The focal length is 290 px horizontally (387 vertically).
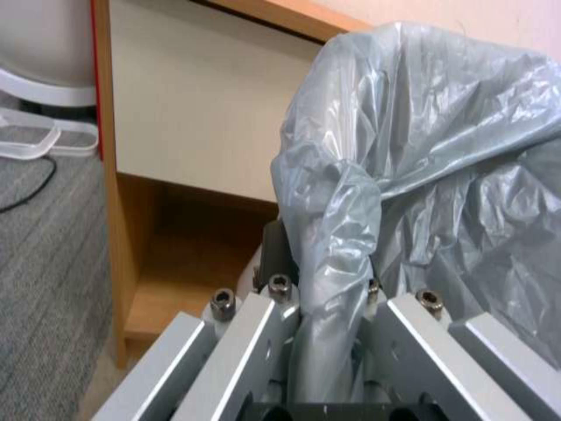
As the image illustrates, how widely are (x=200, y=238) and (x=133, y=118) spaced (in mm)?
331

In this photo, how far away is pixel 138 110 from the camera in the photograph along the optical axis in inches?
11.23

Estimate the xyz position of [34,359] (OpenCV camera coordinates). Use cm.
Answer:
(-37.7, 17.1, 43.3)

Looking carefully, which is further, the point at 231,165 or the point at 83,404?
the point at 83,404

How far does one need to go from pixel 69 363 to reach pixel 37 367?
0.129 feet

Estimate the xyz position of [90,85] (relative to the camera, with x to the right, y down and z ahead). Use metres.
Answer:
(-0.584, -0.288, 0.870)

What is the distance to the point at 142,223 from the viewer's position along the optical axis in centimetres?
46.3

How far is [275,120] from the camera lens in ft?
1.002

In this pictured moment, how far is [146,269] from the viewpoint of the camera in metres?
0.505

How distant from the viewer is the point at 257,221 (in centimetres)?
69.8

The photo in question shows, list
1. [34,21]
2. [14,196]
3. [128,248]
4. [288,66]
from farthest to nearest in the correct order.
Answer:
[34,21]
[14,196]
[128,248]
[288,66]

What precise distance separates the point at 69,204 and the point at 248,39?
628 mm

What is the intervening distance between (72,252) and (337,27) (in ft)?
1.994

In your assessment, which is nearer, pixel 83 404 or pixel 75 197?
pixel 83 404

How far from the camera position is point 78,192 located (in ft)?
2.313

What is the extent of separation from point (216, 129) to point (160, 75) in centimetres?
6.5

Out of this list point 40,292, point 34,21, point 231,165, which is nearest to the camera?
point 231,165

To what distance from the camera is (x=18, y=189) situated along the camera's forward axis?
25.75 inches

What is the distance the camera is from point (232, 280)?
0.546 metres

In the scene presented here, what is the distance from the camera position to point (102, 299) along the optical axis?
0.529 m

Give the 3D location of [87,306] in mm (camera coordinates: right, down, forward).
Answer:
(-349, 131, 513)

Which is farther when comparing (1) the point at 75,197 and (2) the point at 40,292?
(1) the point at 75,197

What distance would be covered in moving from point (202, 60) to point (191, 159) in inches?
3.24
